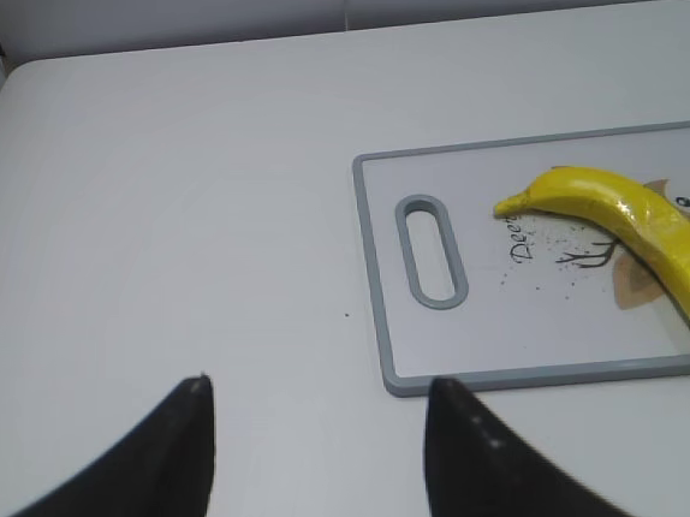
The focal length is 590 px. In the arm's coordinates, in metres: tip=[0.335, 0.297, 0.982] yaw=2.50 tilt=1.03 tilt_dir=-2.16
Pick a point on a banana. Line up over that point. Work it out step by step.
Banana: at (624, 217)
Spot straight below the gripper: below the picture
Gap right in the picture ≈ 0.196 m
Gap up in the picture ≈ 0.232 m
Picture right, in the arm's axes = (cos(yaw), sin(yaw)) = (cos(2.50), sin(2.50)) = (-0.801, 0.598)
Picture up, in the arm's axes = (-sin(yaw), cos(yaw)) = (-0.598, -0.801)
Move = gap right × picture right + gap up × picture up = 0.196 × (-0.801, 0.598) + 0.232 × (-0.598, -0.801) = (-0.296, -0.069) m
Target = tip + move = (0.335, 0.297) + (-0.296, -0.069) = (0.039, 0.228) m
Length of the move = √((-0.296)² + (-0.069)²) = 0.304 m
Lined up already (within 0.02 m)? 0.304 ≥ 0.02, so no
